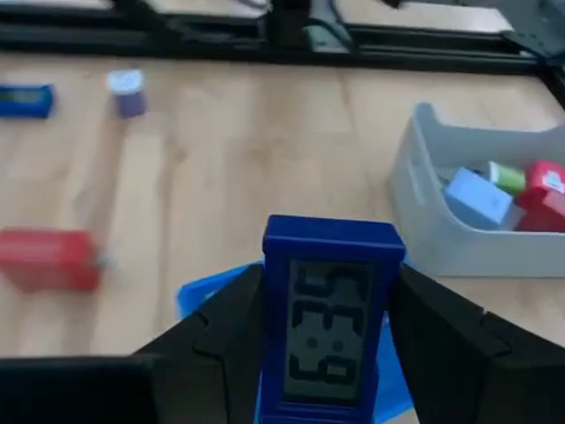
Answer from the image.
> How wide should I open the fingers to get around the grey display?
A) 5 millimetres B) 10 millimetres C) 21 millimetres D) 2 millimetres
C
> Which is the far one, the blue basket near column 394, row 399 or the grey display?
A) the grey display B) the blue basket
B
